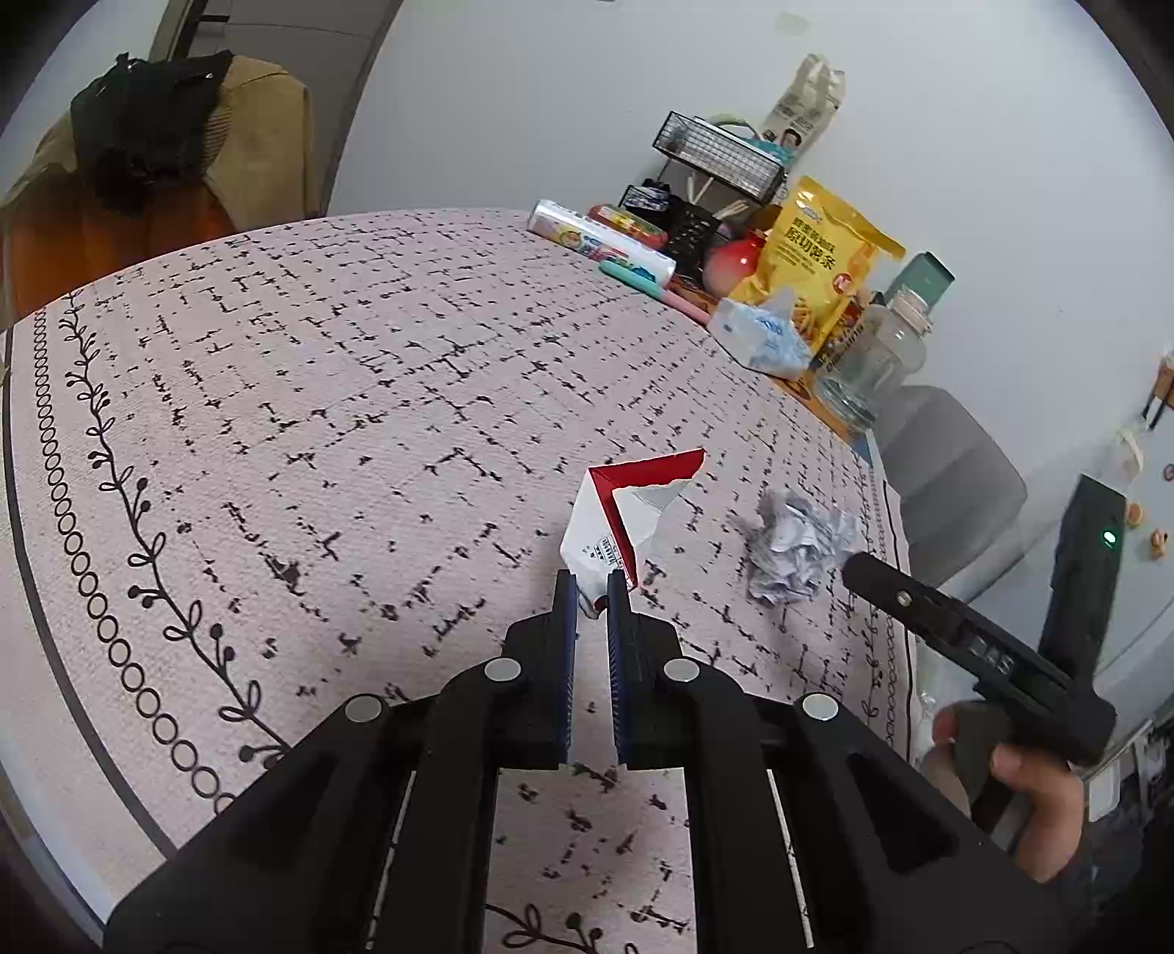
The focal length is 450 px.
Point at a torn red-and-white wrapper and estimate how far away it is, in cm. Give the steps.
Location: (624, 514)
Endpoints: (577, 490), (655, 531)
Span in the image = √((655 - 577)² + (531 - 490)²) = 88 px
Real span ≈ 3.2 cm
Distance = focal length × real span / span in the image = 450 × 3.2 / 88 = 16.4 cm
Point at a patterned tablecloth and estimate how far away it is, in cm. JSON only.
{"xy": [331, 412], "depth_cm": 20.0}
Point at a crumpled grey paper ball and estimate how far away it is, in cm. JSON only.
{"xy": [797, 547], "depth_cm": 22.9}
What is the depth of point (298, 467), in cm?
17.1
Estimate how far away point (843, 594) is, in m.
0.29
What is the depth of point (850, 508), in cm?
40.2
